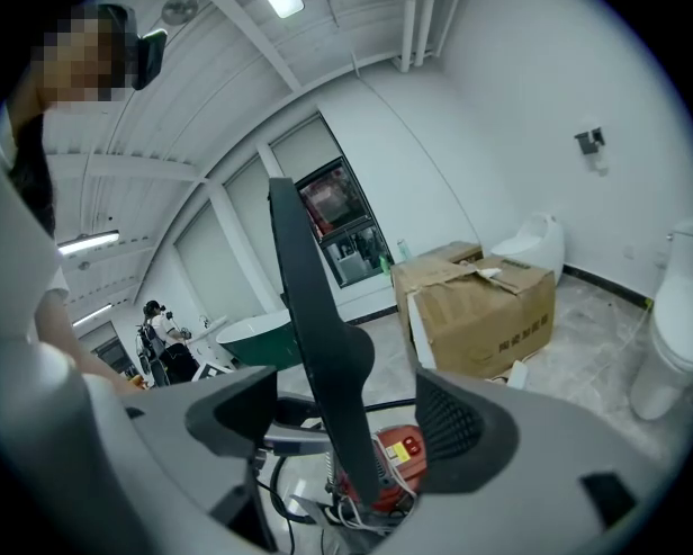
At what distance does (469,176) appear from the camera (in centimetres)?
132.7

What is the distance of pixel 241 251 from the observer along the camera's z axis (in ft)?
6.627

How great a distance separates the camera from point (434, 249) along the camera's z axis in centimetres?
156.3

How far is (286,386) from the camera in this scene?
4.593 ft

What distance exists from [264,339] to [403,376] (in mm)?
1326

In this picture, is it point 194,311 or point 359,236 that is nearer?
point 359,236

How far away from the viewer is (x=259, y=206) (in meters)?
1.955

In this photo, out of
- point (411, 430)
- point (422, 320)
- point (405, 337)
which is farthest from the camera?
point (405, 337)

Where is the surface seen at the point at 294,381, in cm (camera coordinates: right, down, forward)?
(-51.0, 100.9, 145.1)

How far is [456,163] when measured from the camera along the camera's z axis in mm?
1330

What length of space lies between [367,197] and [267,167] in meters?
1.230

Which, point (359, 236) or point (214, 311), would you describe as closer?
point (359, 236)

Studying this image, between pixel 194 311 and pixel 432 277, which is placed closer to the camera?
pixel 432 277

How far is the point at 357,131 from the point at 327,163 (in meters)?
0.479

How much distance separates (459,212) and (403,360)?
1490 mm

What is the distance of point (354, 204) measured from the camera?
1.877 m

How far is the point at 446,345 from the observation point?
0.650 m

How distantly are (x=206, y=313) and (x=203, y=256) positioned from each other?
1107 mm

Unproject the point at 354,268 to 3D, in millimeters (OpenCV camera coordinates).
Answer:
(105, -111, 2089)

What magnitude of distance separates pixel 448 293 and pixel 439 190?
4.364 ft

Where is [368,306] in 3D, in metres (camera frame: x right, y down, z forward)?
(0.252, 0.336, 1.913)

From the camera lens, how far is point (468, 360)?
2.147 ft

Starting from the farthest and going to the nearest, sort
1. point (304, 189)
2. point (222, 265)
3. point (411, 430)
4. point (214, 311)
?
point (214, 311) → point (222, 265) → point (304, 189) → point (411, 430)
